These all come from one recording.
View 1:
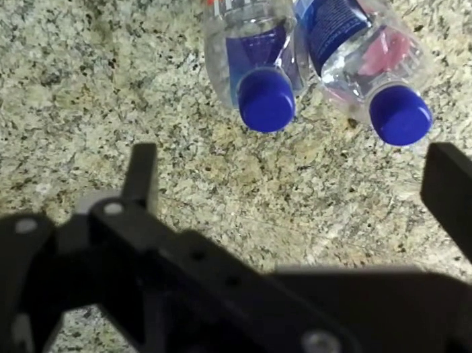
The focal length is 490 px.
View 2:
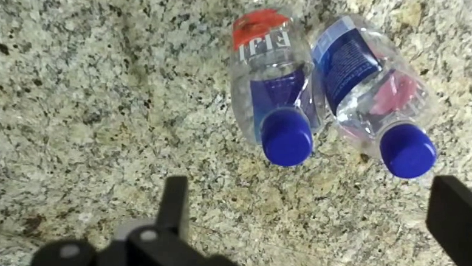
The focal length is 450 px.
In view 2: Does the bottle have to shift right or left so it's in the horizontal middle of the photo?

left

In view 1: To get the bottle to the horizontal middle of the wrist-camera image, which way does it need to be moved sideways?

left

